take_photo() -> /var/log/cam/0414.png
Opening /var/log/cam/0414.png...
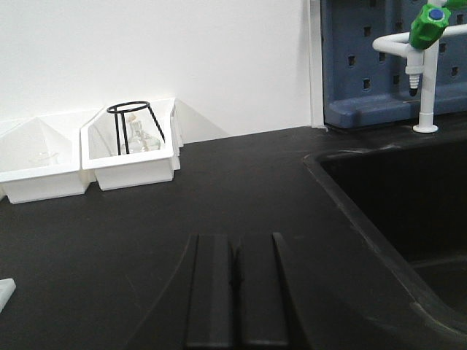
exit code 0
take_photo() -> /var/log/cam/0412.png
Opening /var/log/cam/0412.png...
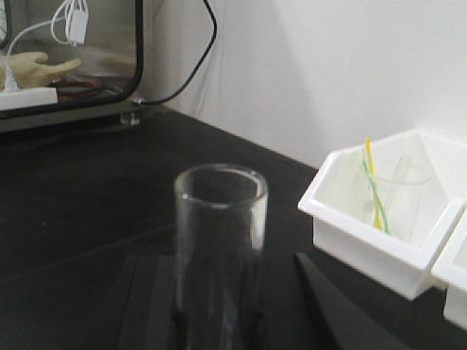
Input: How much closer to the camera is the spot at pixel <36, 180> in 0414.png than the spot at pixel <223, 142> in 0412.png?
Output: 36.3cm.
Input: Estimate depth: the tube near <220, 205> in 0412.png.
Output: ~9.8cm.
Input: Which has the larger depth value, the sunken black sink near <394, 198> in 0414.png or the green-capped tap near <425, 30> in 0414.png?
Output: The sunken black sink.
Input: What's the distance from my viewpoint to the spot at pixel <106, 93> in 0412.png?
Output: ~94.2cm.
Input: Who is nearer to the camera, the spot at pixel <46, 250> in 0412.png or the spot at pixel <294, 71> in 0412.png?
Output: The spot at pixel <46, 250> in 0412.png.
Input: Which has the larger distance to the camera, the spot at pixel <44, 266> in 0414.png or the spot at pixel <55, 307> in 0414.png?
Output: The spot at pixel <44, 266> in 0414.png.
